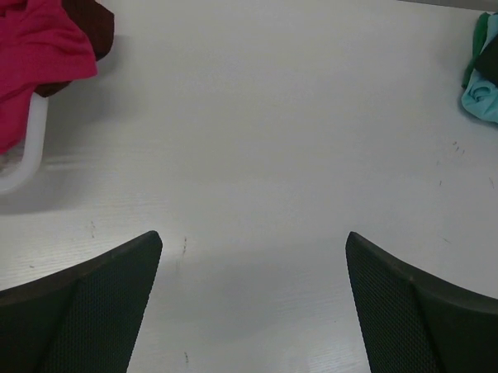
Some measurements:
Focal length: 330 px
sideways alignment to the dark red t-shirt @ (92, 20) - Left: 18.1 centimeters
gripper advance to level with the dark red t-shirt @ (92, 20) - 28.4 centimeters
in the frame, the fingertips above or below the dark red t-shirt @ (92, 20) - Below
